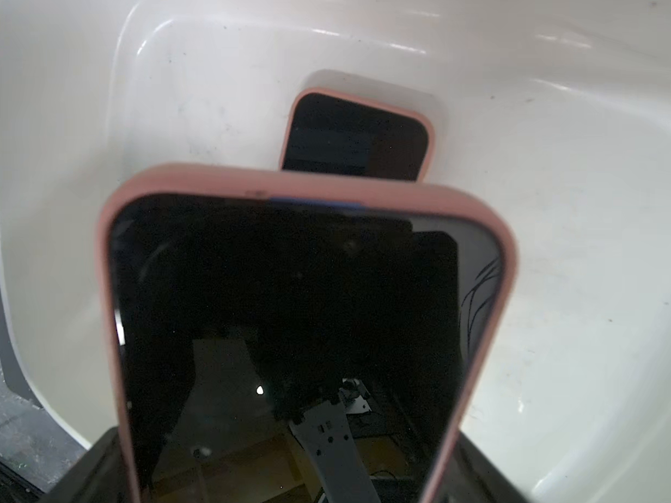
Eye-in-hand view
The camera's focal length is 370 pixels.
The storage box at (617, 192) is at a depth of 7 inches.
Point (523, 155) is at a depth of 7 inches.
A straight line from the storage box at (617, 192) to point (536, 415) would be 4 inches long.
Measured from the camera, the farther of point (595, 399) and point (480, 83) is point (595, 399).
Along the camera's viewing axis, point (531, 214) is 7 inches out.
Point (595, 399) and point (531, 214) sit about 4 inches from each other.
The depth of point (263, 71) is 8 inches.
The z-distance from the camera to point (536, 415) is 8 inches.
